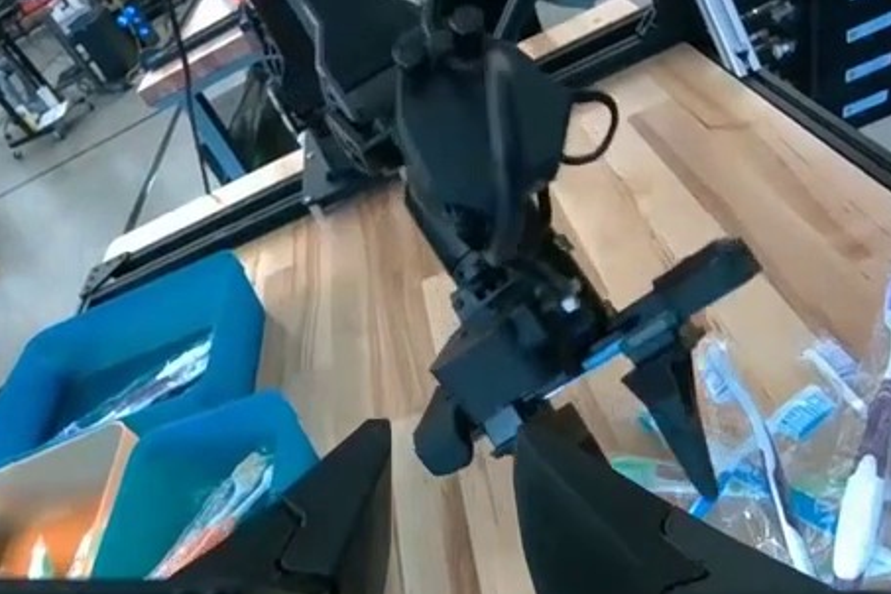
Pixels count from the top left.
> Which way must the camera pan, left or right, for the blue bin at (x=191, y=451) to arrive at the middle of the frame?
Left
> Turning the image 90 degrees clockwise, in which half would the white toothbrush at (x=866, y=484) land, bottom or top?
Bottom
